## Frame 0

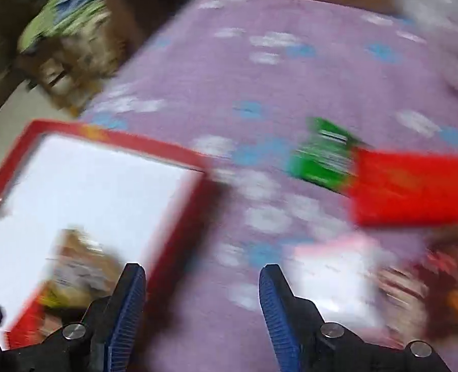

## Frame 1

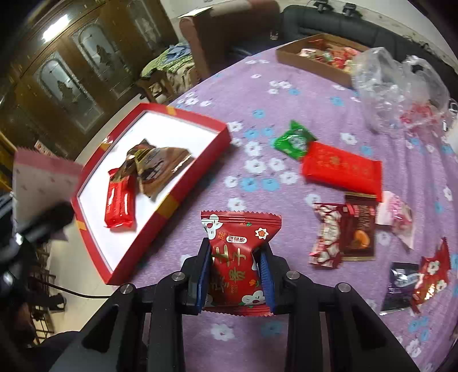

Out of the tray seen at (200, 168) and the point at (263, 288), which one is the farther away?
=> The tray seen at (200, 168)
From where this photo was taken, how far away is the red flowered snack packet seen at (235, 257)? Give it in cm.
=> About 9.5 cm
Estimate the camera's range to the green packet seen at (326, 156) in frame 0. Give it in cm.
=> About 21.5 cm
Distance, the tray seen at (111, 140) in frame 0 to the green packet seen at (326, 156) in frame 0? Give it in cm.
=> About 19.2 cm
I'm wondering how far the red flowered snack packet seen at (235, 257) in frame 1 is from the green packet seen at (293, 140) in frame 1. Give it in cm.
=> About 17.3 cm
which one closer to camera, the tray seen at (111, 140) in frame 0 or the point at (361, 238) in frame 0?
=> The point at (361, 238) in frame 0
